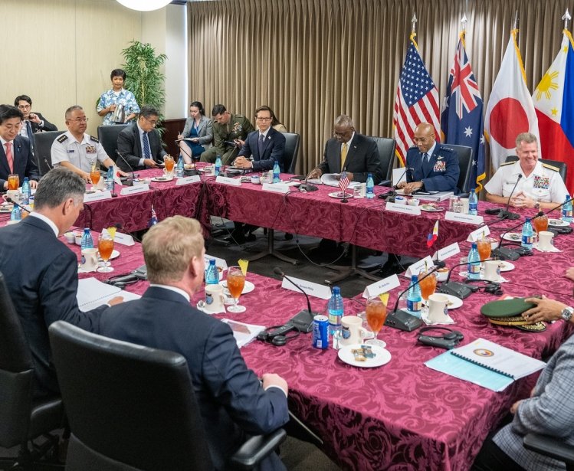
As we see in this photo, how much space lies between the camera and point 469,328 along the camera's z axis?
2369mm

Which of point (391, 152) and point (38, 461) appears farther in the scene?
point (391, 152)

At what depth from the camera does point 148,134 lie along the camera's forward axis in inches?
248

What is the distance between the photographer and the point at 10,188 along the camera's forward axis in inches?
182

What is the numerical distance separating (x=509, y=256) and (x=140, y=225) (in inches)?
110

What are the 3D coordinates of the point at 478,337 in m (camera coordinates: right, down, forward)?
(0.65, 0.34, 2.30)

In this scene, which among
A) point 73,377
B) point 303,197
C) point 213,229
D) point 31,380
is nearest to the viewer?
point 73,377

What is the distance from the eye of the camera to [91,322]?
2.19 meters

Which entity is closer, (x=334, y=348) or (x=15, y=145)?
(x=334, y=348)

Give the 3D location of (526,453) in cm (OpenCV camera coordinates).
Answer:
(67, 61, 189)

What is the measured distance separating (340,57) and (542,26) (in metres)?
2.27

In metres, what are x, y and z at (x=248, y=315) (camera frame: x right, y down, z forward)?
(-0.14, 0.29, 2.51)

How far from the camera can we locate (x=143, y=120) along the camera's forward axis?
242 inches

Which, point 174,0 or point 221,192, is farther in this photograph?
point 174,0

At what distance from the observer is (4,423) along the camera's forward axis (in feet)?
6.92

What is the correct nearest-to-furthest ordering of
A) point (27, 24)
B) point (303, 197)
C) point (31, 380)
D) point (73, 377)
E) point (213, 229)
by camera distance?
point (73, 377), point (31, 380), point (303, 197), point (213, 229), point (27, 24)

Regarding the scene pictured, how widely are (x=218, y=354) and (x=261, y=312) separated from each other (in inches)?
36.0

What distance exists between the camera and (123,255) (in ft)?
10.6

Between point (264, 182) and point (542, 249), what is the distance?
2.47 m

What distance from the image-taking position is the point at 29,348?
6.85ft

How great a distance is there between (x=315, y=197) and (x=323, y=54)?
11.7 feet

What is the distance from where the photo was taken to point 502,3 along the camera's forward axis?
6598 mm

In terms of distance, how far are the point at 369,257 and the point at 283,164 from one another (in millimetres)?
1338
